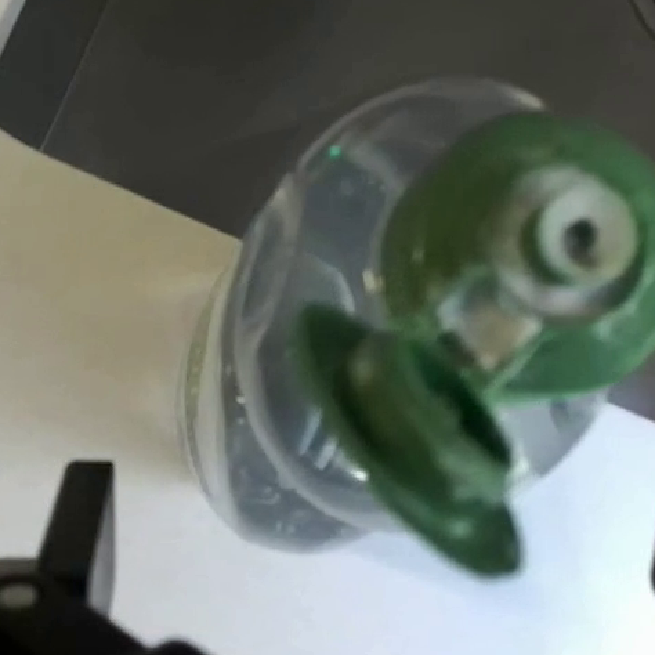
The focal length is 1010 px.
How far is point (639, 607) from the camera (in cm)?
33.1
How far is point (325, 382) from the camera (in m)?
0.084
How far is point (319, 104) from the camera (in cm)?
50.4
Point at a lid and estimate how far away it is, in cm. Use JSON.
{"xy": [415, 427], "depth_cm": 7.8}
